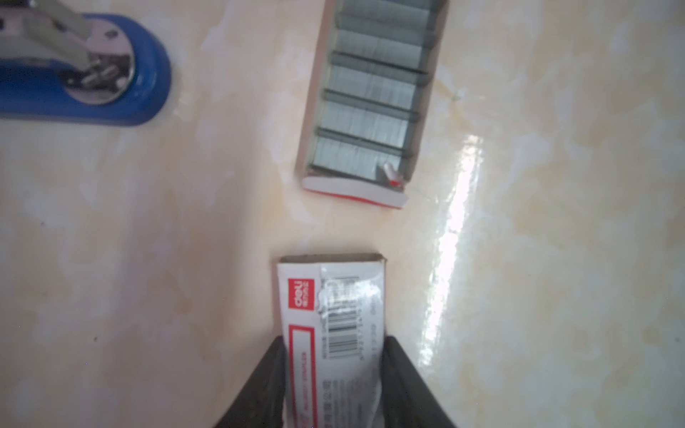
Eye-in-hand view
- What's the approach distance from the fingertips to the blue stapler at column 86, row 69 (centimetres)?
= 3.6
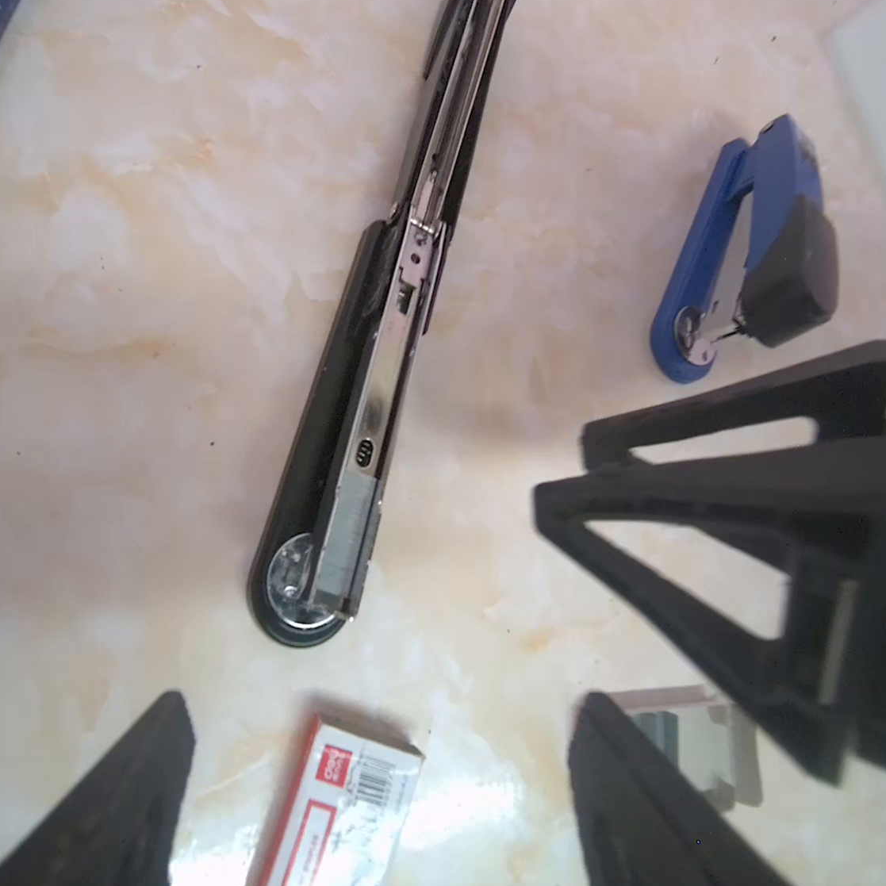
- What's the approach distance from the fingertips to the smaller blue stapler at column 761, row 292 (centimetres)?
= 15.9
